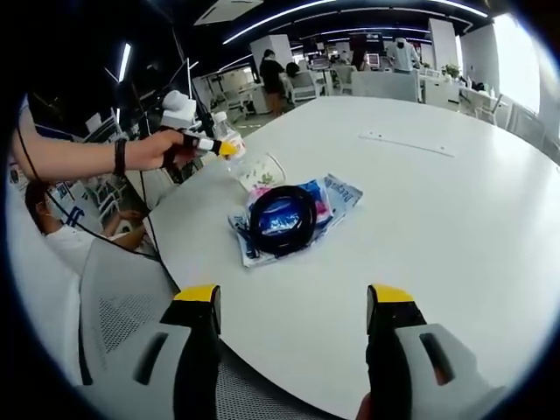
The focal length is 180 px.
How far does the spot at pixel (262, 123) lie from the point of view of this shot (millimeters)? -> About 3380 millimeters from the camera.
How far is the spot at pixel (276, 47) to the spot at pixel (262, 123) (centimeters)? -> My estimate is 302.4 centimeters.
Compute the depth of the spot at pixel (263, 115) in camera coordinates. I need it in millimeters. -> It's roughly 3926 millimeters from the lens.
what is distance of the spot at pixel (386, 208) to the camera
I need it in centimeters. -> It's about 27.8 centimeters away.
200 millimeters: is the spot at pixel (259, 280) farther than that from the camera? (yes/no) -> yes
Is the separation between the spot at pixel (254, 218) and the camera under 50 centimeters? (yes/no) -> yes
